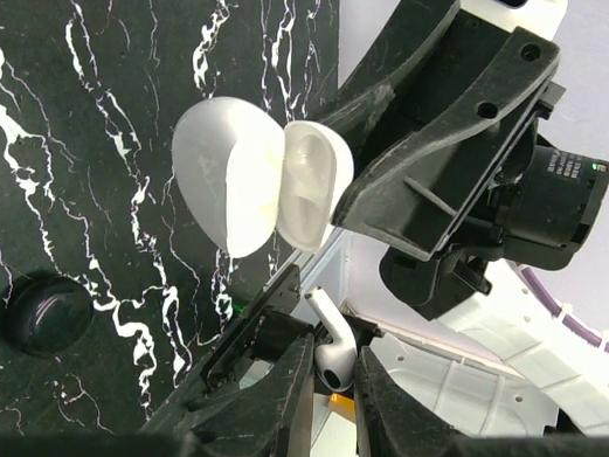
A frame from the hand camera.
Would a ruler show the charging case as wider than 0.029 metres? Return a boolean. True
